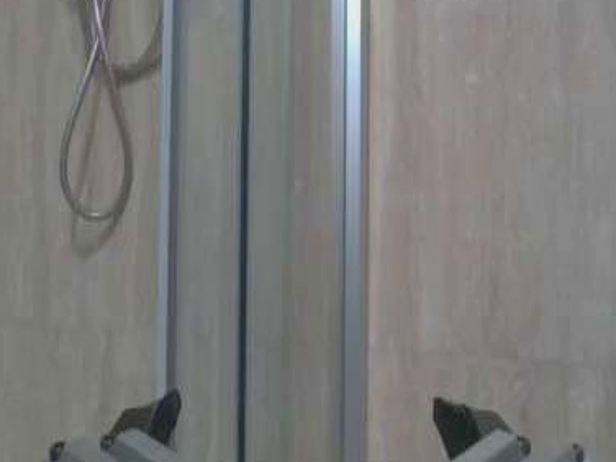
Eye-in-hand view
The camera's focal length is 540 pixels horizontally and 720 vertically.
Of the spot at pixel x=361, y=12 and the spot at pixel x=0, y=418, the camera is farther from the spot at pixel x=0, y=418.
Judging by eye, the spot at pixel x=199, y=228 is 410 mm from the camera.
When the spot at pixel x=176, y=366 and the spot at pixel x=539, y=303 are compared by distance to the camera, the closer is the spot at pixel x=176, y=366.
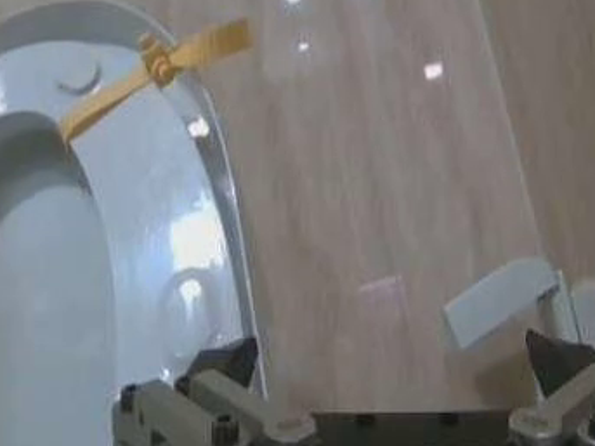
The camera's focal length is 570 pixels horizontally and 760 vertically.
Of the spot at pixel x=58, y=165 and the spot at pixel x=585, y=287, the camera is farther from the spot at pixel x=585, y=287.
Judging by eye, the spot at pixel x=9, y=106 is 421 mm from the camera.
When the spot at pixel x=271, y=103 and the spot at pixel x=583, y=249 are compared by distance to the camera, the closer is the spot at pixel x=583, y=249.
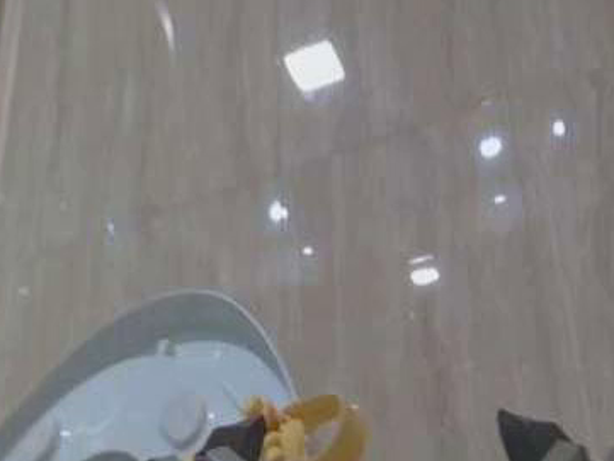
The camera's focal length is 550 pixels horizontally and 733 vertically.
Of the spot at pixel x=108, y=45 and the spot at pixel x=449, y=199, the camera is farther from the spot at pixel x=108, y=45.
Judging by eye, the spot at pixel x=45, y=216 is 813 mm from the camera.
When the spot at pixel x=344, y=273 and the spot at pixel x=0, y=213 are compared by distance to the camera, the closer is the spot at pixel x=344, y=273.
